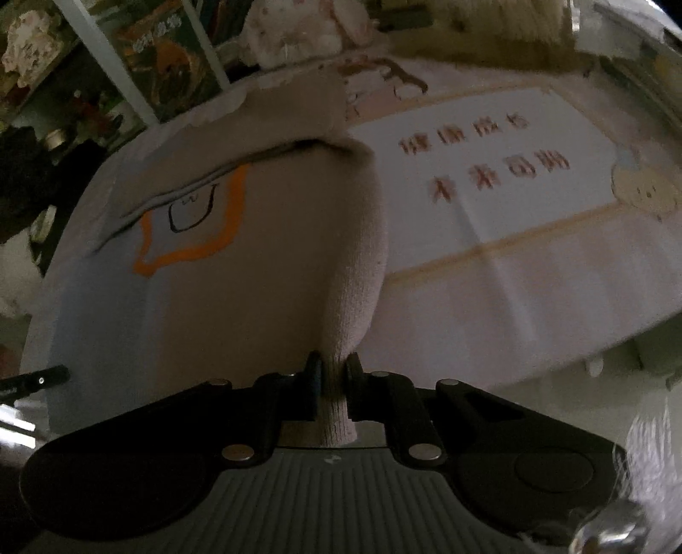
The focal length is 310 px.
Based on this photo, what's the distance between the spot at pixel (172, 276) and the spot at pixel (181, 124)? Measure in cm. approximately 37.8 cm
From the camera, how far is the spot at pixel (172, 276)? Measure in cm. approximately 25.2 cm
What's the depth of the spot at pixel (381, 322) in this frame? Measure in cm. approximately 18.2 cm
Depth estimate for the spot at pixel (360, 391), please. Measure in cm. approximately 9.2 cm
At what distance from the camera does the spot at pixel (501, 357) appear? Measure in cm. approximately 15.0 cm
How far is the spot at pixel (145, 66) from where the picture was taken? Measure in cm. approximately 42.6 cm
